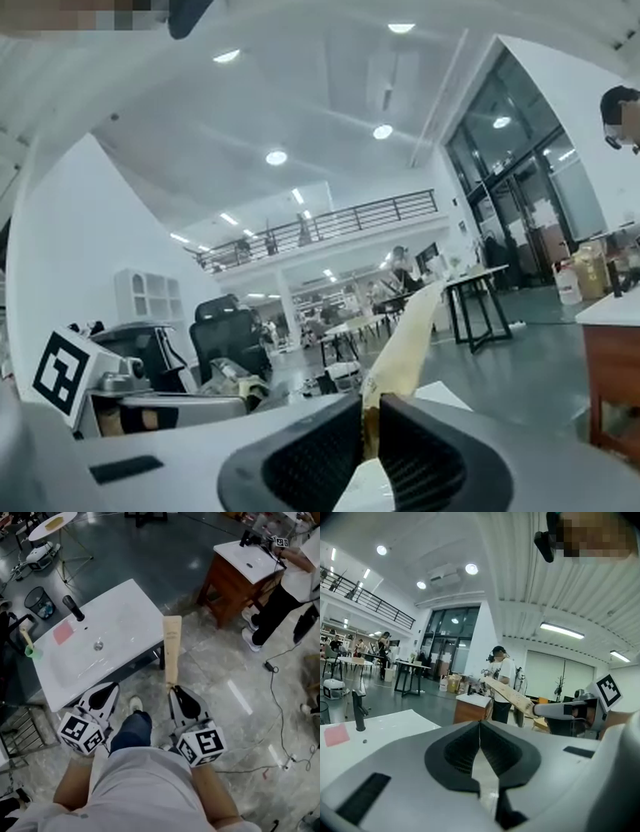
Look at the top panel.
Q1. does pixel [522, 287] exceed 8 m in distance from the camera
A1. no

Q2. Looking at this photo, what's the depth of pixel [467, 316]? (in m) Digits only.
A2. 1.938

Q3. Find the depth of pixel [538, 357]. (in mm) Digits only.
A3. 1197

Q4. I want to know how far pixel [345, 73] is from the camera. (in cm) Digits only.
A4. 456.8

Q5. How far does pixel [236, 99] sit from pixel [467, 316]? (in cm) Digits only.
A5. 617.3

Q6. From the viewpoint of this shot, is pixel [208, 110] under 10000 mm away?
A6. yes

